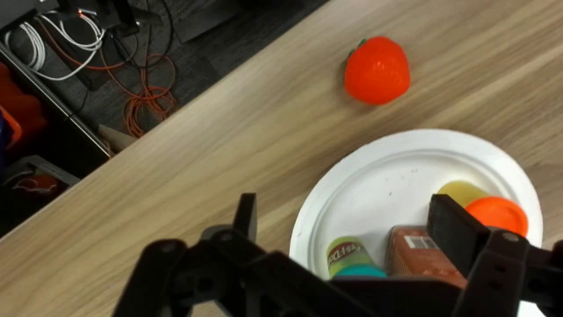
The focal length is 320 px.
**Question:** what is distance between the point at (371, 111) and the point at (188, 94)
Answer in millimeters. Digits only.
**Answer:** 1218

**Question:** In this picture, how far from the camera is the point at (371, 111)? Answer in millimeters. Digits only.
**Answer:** 267

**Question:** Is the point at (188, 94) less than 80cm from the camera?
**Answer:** no

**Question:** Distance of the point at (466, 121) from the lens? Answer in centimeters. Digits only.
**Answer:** 26.8

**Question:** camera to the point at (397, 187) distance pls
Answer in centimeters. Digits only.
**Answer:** 28.5

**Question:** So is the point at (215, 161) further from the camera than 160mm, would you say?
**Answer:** yes

